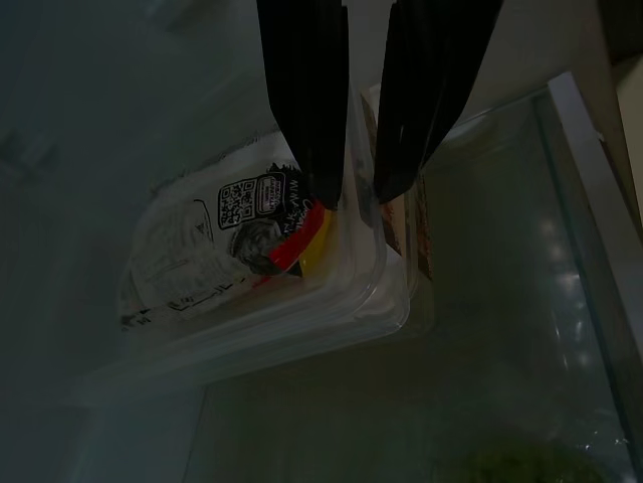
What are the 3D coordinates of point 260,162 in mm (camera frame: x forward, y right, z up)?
(137, -21, 25)

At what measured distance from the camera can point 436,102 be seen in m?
0.070

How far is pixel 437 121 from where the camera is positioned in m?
0.074

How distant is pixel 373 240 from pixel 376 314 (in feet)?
0.064

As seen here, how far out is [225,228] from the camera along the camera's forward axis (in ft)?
0.488

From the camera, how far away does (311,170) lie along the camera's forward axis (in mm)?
84

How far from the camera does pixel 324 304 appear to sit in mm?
113

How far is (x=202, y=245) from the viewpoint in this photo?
6.53 inches

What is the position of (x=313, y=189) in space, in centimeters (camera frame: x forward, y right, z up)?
(9.0, -0.2, 1.0)

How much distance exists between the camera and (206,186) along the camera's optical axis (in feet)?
0.514

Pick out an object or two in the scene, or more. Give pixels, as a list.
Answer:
- clear plastic food package [251,263]

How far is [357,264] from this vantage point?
0.346ft
